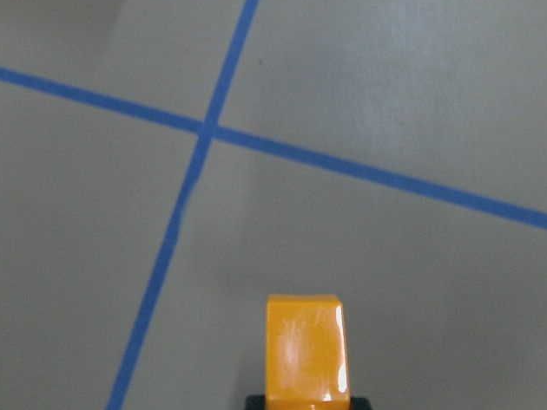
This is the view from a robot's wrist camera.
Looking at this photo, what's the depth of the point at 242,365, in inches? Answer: about 10.2 inches
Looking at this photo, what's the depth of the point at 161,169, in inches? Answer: about 11.3 inches
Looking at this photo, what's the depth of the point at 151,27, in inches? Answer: about 12.2 inches
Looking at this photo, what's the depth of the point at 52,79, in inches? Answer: about 12.1 inches
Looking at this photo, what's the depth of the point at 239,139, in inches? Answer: about 11.3 inches
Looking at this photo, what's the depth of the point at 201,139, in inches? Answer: about 11.4 inches
